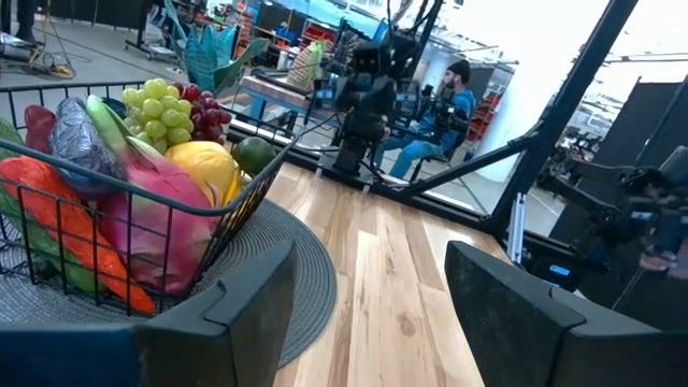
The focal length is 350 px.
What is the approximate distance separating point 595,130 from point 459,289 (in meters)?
5.06

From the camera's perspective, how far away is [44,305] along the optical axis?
0.25 metres

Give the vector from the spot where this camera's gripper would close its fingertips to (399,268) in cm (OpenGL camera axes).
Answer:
(6.5, -8.2, -38.4)

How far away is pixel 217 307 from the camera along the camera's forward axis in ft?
0.21

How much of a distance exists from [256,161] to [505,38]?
468.9 centimetres

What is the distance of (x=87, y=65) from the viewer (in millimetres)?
3633

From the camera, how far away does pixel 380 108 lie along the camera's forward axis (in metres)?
0.68

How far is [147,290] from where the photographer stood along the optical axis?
0.27 metres

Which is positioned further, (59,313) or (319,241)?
(319,241)

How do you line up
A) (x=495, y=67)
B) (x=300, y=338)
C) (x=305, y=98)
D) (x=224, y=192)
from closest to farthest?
(x=300, y=338) < (x=224, y=192) < (x=305, y=98) < (x=495, y=67)

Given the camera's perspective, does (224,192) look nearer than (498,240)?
Yes

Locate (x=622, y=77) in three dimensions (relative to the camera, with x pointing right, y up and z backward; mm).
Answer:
(3164, 1358, -3935)

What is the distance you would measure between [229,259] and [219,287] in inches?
12.74

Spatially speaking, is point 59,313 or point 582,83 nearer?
point 59,313

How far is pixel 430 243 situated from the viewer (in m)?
0.61

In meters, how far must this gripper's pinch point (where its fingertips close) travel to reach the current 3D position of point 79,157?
0.23

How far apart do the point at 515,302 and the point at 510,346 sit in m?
0.01

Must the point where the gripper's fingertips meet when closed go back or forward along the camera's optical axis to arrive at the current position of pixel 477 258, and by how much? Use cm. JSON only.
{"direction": "back", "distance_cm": 1.9}

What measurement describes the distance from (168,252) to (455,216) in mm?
633

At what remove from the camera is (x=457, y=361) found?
14.15 inches

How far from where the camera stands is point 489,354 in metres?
0.08

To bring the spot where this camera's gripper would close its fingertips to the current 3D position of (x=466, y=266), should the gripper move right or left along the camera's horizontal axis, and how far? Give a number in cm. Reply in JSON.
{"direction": "right", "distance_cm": 2.2}

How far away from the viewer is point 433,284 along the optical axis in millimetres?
486

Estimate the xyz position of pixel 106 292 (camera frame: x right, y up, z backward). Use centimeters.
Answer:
(-19.1, -7.7, -27.6)

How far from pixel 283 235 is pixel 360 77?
1.209ft

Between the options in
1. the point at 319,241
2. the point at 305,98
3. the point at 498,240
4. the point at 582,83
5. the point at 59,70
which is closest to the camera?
the point at 319,241

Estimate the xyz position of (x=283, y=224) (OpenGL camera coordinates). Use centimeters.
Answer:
(-8.8, -3.8, -49.1)
